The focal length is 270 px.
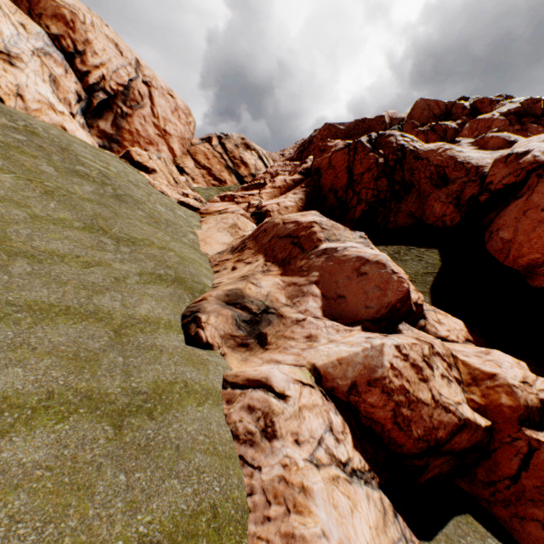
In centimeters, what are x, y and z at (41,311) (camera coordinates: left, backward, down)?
(668, -788, 114)

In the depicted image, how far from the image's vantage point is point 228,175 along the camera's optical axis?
51.8 meters

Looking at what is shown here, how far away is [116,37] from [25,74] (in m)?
21.3

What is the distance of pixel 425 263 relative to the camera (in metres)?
22.2

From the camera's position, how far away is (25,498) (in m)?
4.65

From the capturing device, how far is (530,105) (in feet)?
143

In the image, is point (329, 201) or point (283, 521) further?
point (329, 201)

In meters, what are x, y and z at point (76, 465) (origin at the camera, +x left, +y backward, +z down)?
(3.83, -5.32, 3.78)

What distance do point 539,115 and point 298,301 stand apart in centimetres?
5851

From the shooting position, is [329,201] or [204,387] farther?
[329,201]

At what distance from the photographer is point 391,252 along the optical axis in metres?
24.5

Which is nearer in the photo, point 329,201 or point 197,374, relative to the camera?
point 197,374

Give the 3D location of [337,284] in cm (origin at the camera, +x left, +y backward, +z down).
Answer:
(-301, -1241, 56)

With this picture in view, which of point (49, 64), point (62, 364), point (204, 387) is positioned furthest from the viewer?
point (49, 64)

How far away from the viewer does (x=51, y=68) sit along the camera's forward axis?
95.9ft

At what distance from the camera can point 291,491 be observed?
19.6 feet

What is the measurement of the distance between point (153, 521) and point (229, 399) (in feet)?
11.1

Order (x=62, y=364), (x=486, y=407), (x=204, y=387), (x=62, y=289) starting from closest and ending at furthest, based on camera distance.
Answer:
1. (x=62, y=364)
2. (x=204, y=387)
3. (x=62, y=289)
4. (x=486, y=407)

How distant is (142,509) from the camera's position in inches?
201

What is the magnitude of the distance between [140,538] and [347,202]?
106 ft

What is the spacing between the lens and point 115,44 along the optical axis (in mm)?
35938

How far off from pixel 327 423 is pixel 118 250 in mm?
11244

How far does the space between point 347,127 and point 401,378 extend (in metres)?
69.8
